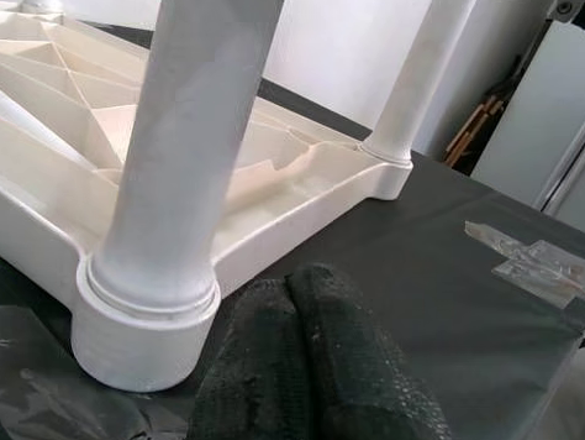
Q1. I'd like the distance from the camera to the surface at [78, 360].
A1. 7.4 inches

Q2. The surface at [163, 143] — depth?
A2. 6.1 inches

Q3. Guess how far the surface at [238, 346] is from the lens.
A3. 2.9 inches

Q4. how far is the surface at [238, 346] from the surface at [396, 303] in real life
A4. 10.3 inches

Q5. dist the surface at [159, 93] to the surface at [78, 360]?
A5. 4.3 inches

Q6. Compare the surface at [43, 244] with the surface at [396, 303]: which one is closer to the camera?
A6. the surface at [43, 244]

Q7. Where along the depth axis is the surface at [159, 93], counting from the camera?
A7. 5.9 inches

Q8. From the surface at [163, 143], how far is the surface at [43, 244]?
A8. 3.4 inches

